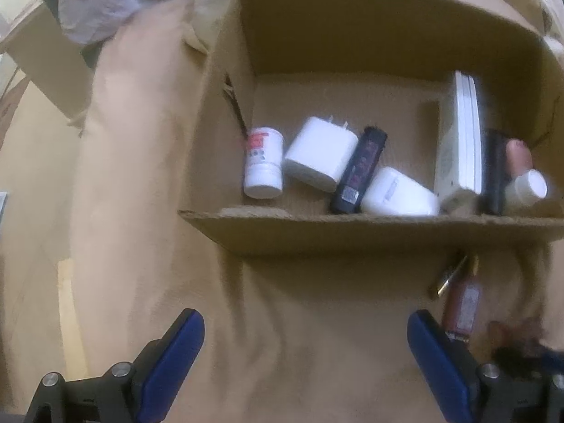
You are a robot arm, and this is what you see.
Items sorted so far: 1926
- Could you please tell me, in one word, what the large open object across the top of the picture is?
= Box
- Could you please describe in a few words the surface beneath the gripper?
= A wrinkled tan cloth
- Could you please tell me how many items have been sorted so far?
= So far, 1926 items have been sorted.
- Width of the object located at (325, 151) please. Answer in inches.
= 1.6
- How far away from the viewer does the object located at (325, 151) sit, in inches?
= 7.3
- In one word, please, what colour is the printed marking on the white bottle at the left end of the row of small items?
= Red
- Measured side to side, is the white pill bottle located at (264, 163) larger than 2 inches?
= no
